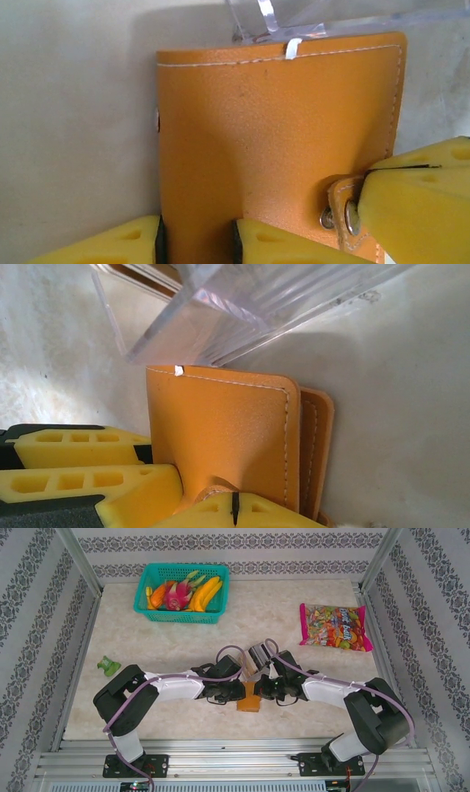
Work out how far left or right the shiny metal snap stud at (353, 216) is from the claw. right 4.4cm
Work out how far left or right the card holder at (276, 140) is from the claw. right 1.9cm
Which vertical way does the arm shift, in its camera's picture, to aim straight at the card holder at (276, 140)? up
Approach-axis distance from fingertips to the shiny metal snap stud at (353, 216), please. 0.8cm
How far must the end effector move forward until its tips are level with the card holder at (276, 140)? 0.6cm
